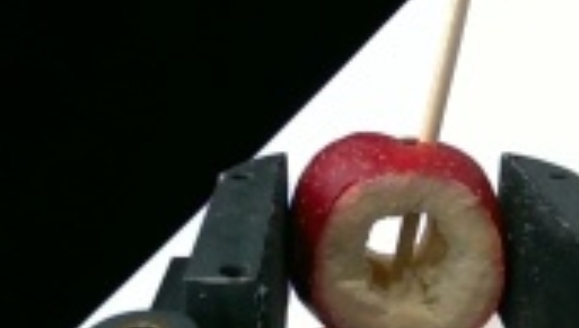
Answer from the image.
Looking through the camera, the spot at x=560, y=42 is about 0.40 m away.
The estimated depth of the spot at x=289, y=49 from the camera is 1.44 m.
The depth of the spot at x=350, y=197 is 0.08 m.
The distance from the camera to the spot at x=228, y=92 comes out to 1.38 m.
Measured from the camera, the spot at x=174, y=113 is 1.34 m away.
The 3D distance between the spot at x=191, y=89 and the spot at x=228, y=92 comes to 0.07 m.
